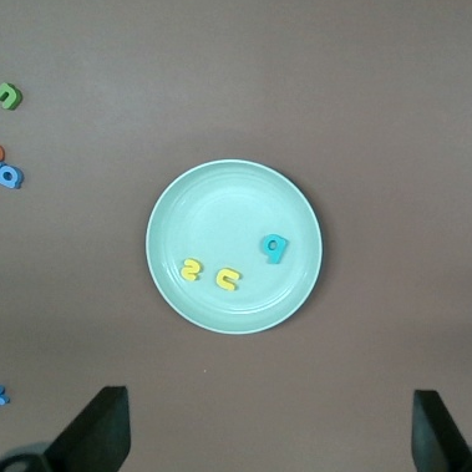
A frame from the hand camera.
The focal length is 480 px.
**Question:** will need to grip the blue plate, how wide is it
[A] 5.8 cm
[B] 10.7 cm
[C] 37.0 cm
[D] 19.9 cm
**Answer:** [D]

